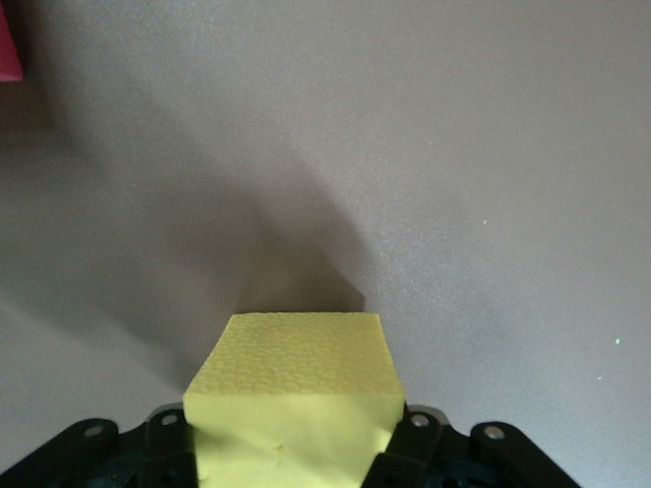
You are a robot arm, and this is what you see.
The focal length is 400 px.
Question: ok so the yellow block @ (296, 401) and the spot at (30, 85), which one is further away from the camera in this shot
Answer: It's the spot at (30, 85).

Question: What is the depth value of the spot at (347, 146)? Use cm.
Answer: I'd estimate 14.7 cm.

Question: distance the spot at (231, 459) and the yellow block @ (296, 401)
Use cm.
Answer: Roughly 2.6 cm in a straight line.

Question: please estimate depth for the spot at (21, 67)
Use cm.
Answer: The spot at (21, 67) sits about 12.6 cm away.

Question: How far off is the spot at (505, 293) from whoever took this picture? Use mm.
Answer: 177 mm or so.

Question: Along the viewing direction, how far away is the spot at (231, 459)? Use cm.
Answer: The camera is 10.8 cm from the spot at (231, 459).

